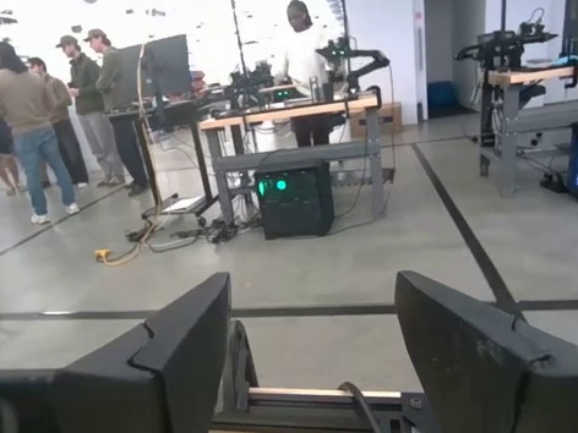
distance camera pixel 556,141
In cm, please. I'd estimate 296.8 cm.
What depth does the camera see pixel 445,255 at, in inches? It's roughly 86.3 in from the lens.
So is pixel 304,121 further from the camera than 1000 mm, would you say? yes
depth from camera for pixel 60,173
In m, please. Somewhere near 3.616 m.
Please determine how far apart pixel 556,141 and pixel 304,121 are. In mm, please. That's roughly 1857 mm.
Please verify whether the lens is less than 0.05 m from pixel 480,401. no
